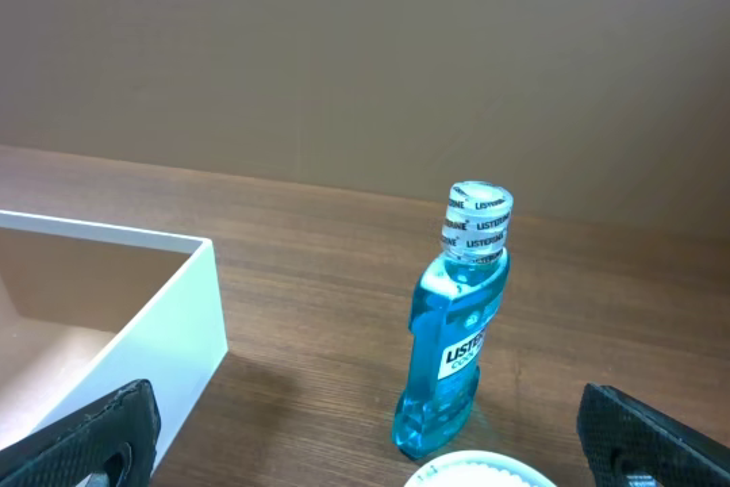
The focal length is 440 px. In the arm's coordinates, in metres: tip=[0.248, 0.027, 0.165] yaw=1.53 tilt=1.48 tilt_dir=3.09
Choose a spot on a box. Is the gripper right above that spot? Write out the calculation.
Box: pixel (88, 302)
Going straight down, the gripper lands: below the picture
Gap right in the picture ≈ -0.216 m
Gap up in the picture ≈ 0.204 m
Picture right, in the arm's axes = (cos(yaw), sin(yaw)) = (cos(1.53), sin(1.53)) = (0.041, 0.999)
Picture up, in the arm's axes = (-sin(yaw), cos(yaw)) = (-0.999, 0.041)
Move = gap right × picture right + gap up × picture up = -0.216 × (0.041, 0.999) + 0.204 × (-0.999, 0.041) = (-0.213, -0.207) m
Goal = tip + move = (0.248, 0.027) + (-0.213, -0.207) = (0.035, -0.180) m
Length of the move = √((-0.213)² + (-0.207)²) = 0.297 m
Lined up (within 0.02 m)? 0.297 ≥ 0.02, so no
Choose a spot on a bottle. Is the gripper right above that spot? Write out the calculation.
Bottle: pixel (460, 284)
Going straight down, the gripper lands: below the picture
Gap right in the picture ≈ 0.044 m
Gap up in the picture ≈ 0.114 m
Picture right, in the arm's axes = (cos(yaw), sin(yaw)) = (cos(1.53), sin(1.53)) = (0.041, 0.999)
Picture up, in the arm's axes = (-sin(yaw), cos(yaw)) = (-0.999, 0.041)
Move = gap right × picture right + gap up × picture up = 0.044 × (0.041, 0.999) + 0.114 × (-0.999, 0.041) = (-0.112, 0.049) m
Goal = tip + move = (0.248, 0.027) + (-0.112, 0.049) = (0.136, 0.076) m
Length of the move = √((-0.112)² + 0.049²) = 0.122 m
Lined up (within 0.02 m)? 0.122 ≥ 0.02, so no
